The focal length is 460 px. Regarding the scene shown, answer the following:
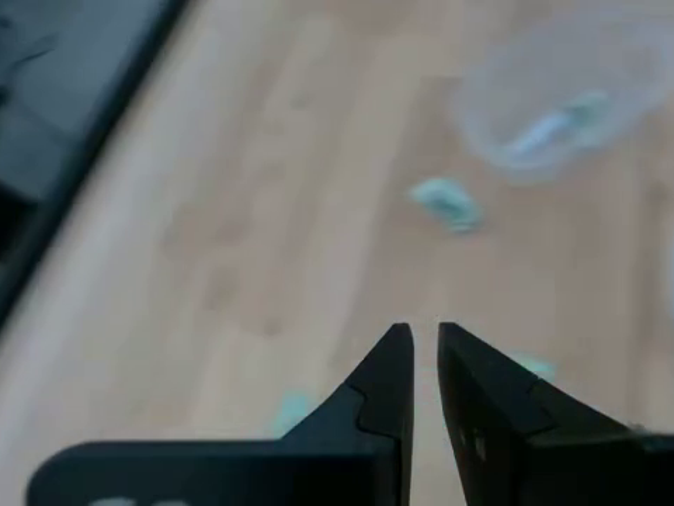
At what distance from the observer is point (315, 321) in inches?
12.90

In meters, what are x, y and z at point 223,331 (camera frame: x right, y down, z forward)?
(-0.083, 0.058, 0.347)

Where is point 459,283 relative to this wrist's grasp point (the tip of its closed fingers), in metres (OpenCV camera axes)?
(0.064, 0.001, 0.197)

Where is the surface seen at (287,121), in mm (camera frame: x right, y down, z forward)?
(-44, -119, 420)

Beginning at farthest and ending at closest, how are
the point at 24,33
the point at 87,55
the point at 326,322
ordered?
the point at 24,33, the point at 87,55, the point at 326,322

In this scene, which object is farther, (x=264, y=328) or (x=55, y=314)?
(x=55, y=314)

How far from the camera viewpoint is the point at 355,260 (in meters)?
0.337

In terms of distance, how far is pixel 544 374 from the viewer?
264 millimetres

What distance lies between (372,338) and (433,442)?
0.077 meters

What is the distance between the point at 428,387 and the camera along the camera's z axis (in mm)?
283

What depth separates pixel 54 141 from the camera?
1961 mm

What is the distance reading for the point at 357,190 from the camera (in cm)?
36.3

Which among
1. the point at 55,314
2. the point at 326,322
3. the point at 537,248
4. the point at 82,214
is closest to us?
the point at 537,248

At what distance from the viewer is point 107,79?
2.028 metres

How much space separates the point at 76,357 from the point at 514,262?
13.62 inches

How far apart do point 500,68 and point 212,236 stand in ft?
0.917

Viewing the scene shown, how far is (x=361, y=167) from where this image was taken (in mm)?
371

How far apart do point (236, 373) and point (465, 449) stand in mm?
270

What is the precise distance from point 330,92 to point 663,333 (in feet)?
1.066

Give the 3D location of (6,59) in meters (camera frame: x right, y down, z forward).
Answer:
(-1.592, -0.934, 2.347)

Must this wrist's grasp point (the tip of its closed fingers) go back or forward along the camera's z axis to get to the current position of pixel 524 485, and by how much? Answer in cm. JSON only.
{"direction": "back", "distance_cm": 5.2}

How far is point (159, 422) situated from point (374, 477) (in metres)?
0.340

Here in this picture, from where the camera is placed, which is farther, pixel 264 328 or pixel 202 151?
pixel 202 151

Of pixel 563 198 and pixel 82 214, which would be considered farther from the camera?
pixel 82 214

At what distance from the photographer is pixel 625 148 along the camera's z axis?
12.09 inches

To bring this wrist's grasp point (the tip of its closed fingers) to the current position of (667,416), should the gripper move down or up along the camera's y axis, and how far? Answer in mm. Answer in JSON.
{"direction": "down", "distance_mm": 71}

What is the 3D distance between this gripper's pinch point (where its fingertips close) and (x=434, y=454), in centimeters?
19.1
